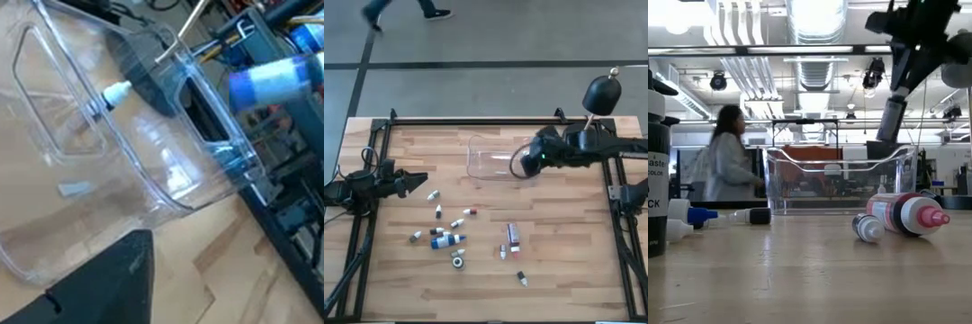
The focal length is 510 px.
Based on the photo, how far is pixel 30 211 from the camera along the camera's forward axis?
274 mm

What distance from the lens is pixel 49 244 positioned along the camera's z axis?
271mm

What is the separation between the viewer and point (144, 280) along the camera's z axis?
9.5 centimetres

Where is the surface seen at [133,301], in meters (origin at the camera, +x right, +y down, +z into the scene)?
(-0.005, 0.023, 0.085)

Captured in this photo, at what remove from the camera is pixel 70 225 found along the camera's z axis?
0.290 meters

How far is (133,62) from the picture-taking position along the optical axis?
1.522 feet

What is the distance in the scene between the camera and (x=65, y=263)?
0.892 ft

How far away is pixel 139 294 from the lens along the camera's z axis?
0.302 feet

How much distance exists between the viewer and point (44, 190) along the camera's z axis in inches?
11.47

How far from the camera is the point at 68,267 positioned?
27.2 cm

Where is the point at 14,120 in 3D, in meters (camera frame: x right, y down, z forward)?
(-0.084, -0.024, 0.303)

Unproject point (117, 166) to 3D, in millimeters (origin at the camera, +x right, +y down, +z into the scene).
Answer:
(-23, 3, 273)
